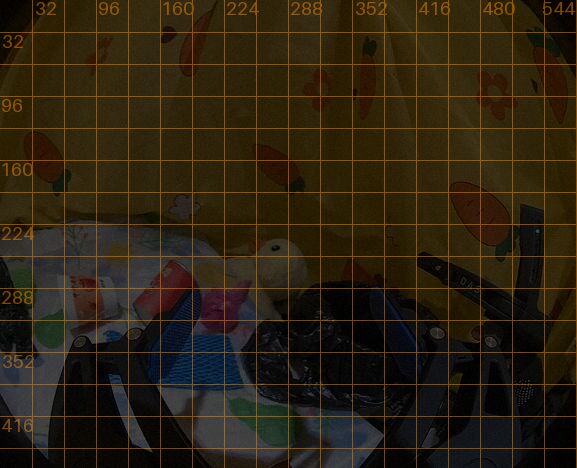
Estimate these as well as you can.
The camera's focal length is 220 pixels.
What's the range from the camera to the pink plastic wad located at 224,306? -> 267 mm
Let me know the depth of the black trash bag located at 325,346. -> 225 mm
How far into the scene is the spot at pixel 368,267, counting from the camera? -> 506 mm
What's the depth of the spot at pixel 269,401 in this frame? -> 195 mm
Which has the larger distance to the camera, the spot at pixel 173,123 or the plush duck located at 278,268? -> the plush duck located at 278,268
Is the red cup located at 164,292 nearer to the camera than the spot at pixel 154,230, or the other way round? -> the red cup located at 164,292
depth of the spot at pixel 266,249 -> 486 mm
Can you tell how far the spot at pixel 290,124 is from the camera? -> 425 mm
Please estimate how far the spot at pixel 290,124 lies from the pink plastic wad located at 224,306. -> 370 mm
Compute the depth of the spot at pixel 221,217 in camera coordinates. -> 486 mm
